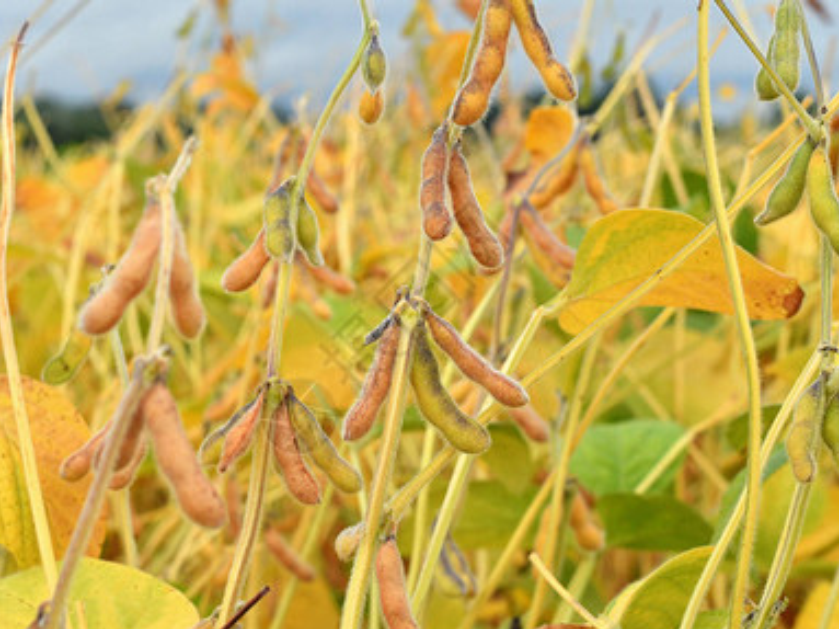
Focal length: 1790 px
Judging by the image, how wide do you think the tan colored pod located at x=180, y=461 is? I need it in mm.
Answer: Around 10 millimeters
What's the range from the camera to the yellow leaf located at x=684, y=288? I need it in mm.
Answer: Around 704 millimeters
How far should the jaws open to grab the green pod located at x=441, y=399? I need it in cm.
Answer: Around 1.0 centimeters
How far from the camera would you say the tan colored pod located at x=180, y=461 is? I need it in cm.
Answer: Around 47.8 centimeters
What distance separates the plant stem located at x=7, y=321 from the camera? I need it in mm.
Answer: Around 615 millimeters
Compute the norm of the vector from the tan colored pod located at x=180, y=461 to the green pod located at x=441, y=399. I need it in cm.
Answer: Around 11.1 centimeters
